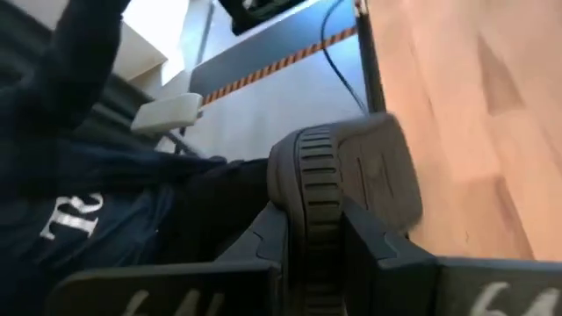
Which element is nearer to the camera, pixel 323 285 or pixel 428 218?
pixel 323 285

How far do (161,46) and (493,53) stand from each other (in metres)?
2.435

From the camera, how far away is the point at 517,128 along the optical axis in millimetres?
276

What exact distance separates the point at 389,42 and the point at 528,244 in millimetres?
297

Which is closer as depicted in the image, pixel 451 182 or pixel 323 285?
pixel 323 285

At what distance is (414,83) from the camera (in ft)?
1.168

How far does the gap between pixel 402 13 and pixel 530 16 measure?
0.500 feet

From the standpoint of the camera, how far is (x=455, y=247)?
0.259 meters

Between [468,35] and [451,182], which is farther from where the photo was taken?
[468,35]

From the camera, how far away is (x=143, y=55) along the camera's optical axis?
7.423ft

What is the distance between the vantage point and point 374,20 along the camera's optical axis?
0.441 m

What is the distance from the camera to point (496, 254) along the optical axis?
0.795ft

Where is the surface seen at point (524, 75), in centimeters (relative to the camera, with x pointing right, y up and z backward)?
(25.1, 8.8, -29.5)

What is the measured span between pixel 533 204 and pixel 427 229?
88 mm

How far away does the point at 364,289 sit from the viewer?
0.243 feet

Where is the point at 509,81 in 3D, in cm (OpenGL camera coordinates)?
(24.0, 8.3, -30.0)

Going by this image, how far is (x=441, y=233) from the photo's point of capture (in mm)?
269
